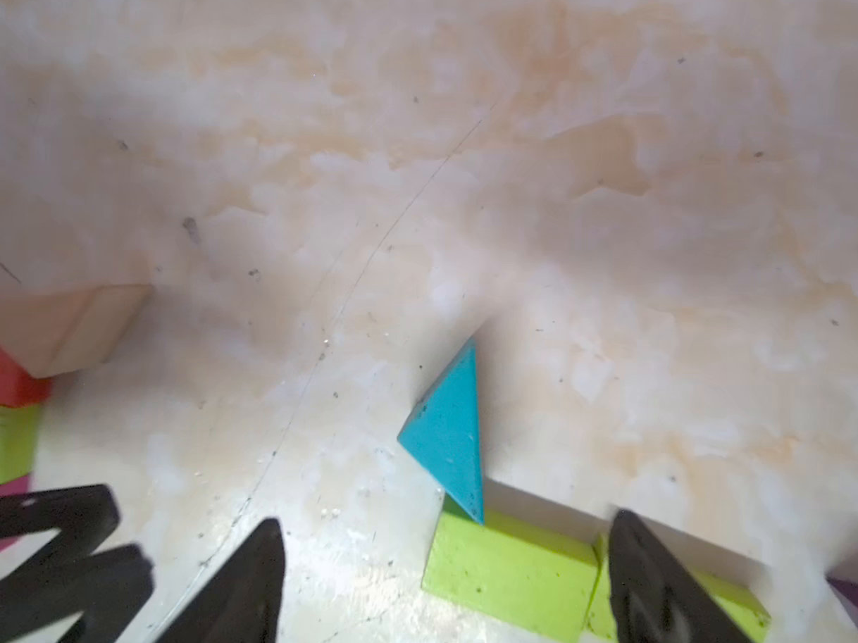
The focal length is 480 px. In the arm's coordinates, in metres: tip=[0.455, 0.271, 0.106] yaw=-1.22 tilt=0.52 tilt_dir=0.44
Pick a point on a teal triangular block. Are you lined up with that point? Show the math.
Teal triangular block: at (454, 438)
Going straight down, the gripper lands at: (448, 454)
Gap right in the image ~ 0.002 m
Gap up in the image ~ 0.005 m
Image right, in the arm's axes = (cos(yaw), sin(yaw)) = (cos(-1.22), sin(-1.22)) = (0.344, -0.939)
Image up, in the arm's axes = (-sin(yaw), cos(yaw)) = (0.939, 0.344)
Move = gap right * image right + gap up * image up = 0.002 * (0.344, -0.939) + 0.005 * (0.939, 0.344) = (0.005, 0.000) m
Goal = tip + move = (0.455, 0.271) + (0.005, 0.000) = (0.460, 0.271) m
Distance to move = sqrt(0.005**2 + 0.000**2) = 0.005 m
Lined up (within 0.02 m)? 0.005 < 0.02, so yes
